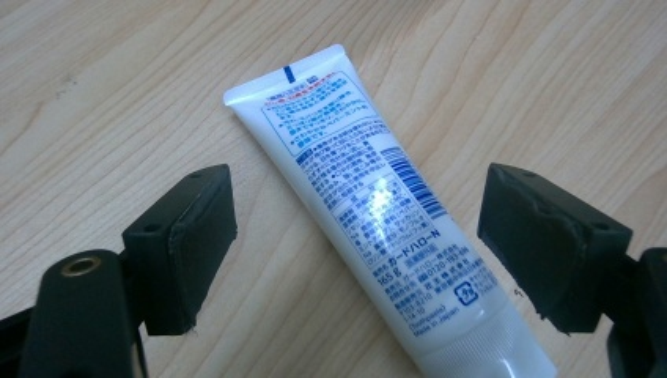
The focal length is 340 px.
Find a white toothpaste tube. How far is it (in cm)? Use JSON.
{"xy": [304, 107], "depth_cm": 13.2}
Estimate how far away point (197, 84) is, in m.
0.16
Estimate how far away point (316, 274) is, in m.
0.14
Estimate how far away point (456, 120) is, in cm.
16.3
